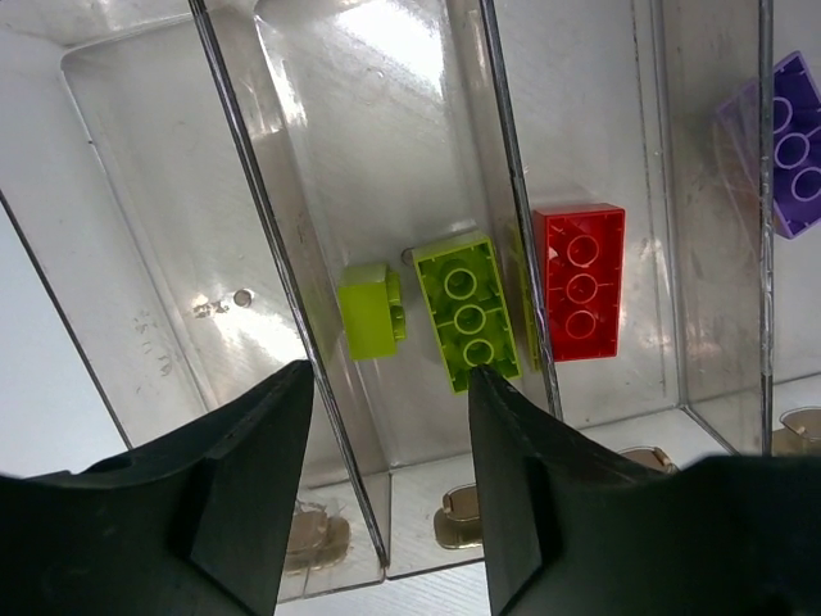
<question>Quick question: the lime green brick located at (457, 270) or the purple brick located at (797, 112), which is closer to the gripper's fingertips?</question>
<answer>lime green brick</answer>
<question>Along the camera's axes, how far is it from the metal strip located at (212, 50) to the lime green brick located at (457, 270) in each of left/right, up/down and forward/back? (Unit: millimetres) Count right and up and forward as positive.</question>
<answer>+76, -59, +55</answer>
